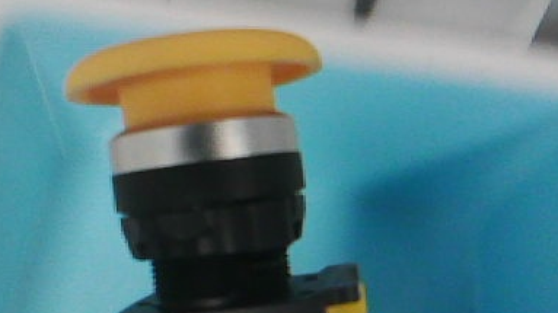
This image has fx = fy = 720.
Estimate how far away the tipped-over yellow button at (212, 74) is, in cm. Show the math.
Actual size: about 4.0 cm
Opposite edges: (66, 92), (319, 62)
Size in pixels = sqrt((319 - 66)^2 + (92 - 62)^2) = 255 px
Distance from the camera = focal length * actual size / size in pixels = 720 * 4.0 / 255 = 11.3 cm
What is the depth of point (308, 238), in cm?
36.7
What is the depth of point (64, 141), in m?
0.355
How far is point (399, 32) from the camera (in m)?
0.435
